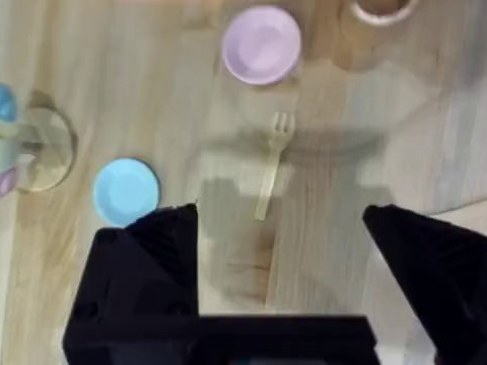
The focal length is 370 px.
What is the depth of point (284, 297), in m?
0.38
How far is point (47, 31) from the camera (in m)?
0.46
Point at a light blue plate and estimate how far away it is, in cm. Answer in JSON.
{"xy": [125, 187], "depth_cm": 42.4}
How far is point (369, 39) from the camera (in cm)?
34.1
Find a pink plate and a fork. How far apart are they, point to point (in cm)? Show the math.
Pink plate: at (260, 51), depth ≈ 38.3 cm
Fork: at (283, 123), depth ≈ 38.1 cm
Difference in the image plane ≈ 7.9 cm
Depth difference = 38.3 - 38.1 = 0.2 cm
Straight-line distance = sqrt(difference in the image plane^2 + depth difference^2) = sqrt(7.9^2 + 0.2^2) = 7.9 cm
